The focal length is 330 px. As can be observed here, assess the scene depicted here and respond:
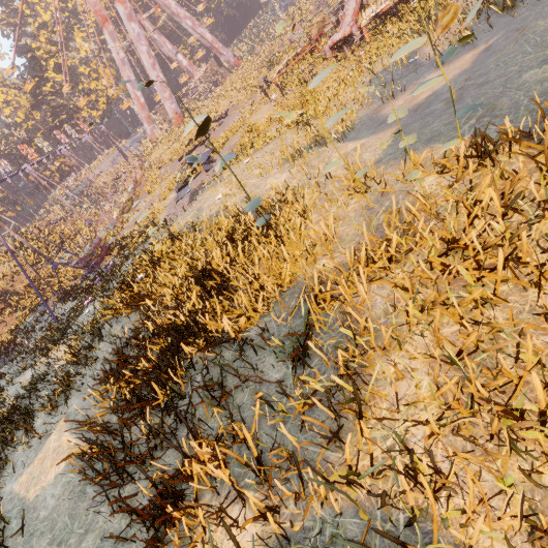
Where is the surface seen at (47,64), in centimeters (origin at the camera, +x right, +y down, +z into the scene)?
(-3177, -2915, 4566)

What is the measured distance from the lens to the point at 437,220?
367 cm

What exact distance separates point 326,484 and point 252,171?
27.6 ft

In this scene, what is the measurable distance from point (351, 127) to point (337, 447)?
7493 millimetres

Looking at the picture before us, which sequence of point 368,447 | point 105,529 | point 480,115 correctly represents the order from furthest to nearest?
point 480,115 → point 105,529 → point 368,447

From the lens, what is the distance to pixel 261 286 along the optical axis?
14.4ft

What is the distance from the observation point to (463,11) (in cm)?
856

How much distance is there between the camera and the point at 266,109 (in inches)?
696

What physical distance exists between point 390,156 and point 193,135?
29.9m

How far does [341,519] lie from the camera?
2.25 metres

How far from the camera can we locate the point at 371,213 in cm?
451

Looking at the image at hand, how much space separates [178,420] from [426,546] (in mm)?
2880

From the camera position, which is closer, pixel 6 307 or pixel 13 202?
pixel 6 307

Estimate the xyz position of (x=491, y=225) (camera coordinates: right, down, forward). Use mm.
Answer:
(1872, -408, 3025)

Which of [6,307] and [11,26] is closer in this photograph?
[6,307]

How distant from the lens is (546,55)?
4994 millimetres

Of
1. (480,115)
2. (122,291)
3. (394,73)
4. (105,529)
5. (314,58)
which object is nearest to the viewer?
(105,529)

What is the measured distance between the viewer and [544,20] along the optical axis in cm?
605

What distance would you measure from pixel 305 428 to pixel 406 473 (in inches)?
40.6

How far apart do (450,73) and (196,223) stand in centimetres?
617

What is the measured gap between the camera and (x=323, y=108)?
9.65 meters

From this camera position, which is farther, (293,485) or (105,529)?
(105,529)

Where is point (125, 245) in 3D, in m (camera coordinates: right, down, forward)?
(-7.37, -1.39, 15.99)
